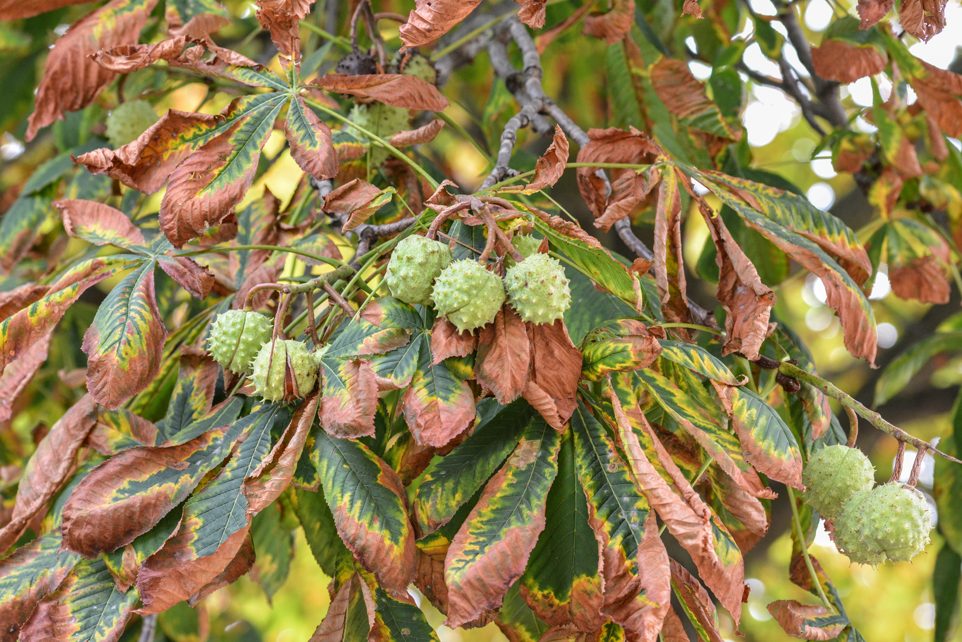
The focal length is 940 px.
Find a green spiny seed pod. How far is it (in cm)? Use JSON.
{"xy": [836, 478], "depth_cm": 54.3}
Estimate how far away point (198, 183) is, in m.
0.526
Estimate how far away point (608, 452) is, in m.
0.475
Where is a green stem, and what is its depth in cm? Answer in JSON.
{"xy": [269, 247], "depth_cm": 55.4}
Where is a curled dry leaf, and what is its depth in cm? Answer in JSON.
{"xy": [387, 88], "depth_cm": 57.3}
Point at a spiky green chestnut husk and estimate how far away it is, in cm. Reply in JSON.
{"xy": [887, 524], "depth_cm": 51.3}
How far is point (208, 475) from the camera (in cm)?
49.6
